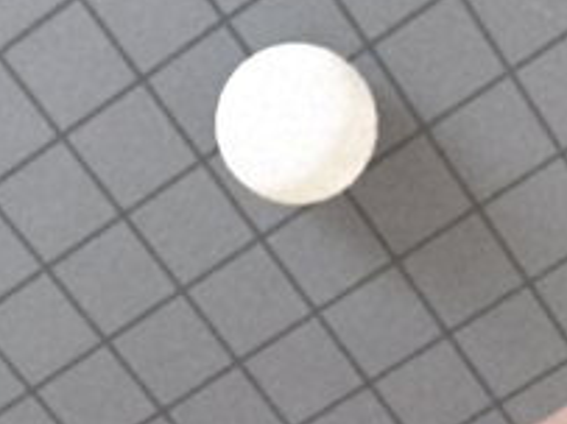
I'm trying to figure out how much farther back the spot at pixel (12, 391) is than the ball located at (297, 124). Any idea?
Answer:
0.090 meters
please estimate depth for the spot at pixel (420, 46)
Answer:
0.434 meters
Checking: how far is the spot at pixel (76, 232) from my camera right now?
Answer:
0.456 meters
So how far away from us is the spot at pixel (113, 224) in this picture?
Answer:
0.455 meters
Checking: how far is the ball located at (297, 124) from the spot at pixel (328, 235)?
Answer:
0.081 meters
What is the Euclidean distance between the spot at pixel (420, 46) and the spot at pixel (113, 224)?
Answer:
0.138 meters
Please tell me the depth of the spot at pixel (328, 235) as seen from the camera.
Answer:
0.456 meters
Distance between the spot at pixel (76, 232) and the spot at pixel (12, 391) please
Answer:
0.075 meters
